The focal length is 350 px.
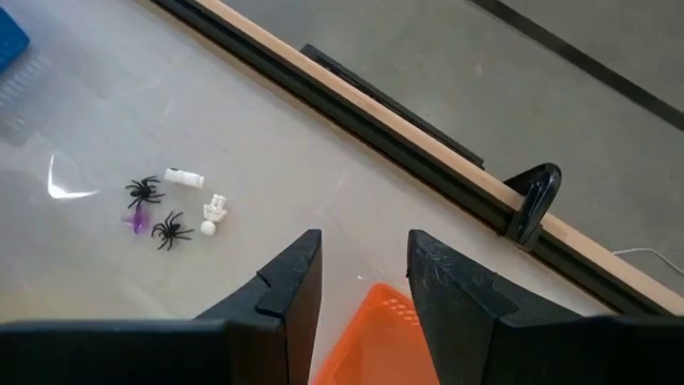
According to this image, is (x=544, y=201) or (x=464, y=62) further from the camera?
(x=464, y=62)

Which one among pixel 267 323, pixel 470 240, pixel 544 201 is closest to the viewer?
pixel 267 323

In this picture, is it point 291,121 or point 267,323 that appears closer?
point 267,323

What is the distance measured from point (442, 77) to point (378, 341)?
3.987ft

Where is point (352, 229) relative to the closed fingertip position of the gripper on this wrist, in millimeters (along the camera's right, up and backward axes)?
(0, -15, -193)

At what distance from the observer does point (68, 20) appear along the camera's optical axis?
1.129 ft

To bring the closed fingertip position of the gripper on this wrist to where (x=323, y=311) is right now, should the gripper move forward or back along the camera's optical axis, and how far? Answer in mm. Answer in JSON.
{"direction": "forward", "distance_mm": 176}

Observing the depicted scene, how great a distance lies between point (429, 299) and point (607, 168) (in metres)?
1.526

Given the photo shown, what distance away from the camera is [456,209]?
310 millimetres

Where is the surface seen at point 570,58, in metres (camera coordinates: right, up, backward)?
(0.918, 0.528, -1.372)

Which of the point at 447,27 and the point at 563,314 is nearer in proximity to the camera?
the point at 563,314

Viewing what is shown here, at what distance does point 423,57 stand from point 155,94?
46.64 inches

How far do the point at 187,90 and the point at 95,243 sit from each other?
0.517 ft

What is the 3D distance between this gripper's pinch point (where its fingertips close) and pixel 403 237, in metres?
0.200

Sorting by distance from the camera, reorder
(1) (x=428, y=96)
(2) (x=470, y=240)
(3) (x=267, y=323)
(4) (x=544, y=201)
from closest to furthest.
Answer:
(3) (x=267, y=323) → (4) (x=544, y=201) → (2) (x=470, y=240) → (1) (x=428, y=96)

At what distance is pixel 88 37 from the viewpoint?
340 millimetres

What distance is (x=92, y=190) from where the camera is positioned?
0.993 feet

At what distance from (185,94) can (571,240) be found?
370 millimetres

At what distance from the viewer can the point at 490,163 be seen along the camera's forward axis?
1.228 meters

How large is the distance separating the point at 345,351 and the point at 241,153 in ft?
0.626

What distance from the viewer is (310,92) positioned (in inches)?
12.69

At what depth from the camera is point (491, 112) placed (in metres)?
1.282

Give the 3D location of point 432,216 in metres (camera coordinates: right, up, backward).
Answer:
(0.082, -0.023, -0.308)

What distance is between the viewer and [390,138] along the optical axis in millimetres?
315

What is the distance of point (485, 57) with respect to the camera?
134.1cm

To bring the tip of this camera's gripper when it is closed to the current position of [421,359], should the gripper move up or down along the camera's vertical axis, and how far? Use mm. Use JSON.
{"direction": "down", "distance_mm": 117}

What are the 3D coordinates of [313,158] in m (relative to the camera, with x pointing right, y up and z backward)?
(-0.024, 0.029, -0.317)
